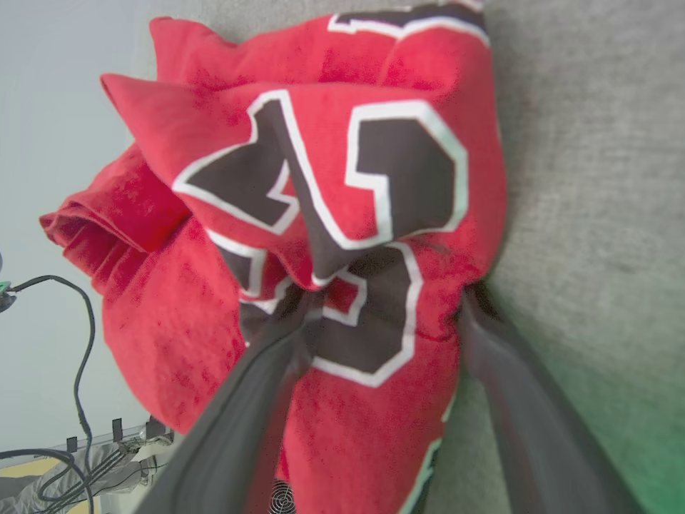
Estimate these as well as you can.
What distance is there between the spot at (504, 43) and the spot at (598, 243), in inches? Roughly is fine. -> I'd say 2 inches.
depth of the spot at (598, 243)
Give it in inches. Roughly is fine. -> 2 inches, roughly.
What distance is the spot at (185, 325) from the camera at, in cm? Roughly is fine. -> 13 centimeters.
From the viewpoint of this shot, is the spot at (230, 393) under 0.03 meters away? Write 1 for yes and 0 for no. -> 0
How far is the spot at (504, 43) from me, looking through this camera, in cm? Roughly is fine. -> Depth: 7 centimeters.
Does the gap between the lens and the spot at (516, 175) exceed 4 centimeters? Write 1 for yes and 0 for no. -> 1
